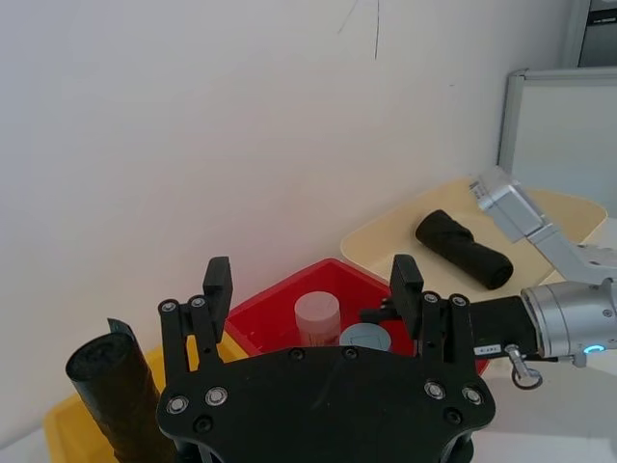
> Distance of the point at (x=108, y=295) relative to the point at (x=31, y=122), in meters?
0.194 meters
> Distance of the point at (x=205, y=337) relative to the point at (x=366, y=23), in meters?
0.548 meters
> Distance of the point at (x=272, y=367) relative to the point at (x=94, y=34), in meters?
0.379 meters
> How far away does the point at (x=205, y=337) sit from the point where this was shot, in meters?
0.137 meters
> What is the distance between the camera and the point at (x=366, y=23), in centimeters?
54.7 centimeters
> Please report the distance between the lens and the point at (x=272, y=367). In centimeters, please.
10.9 centimeters
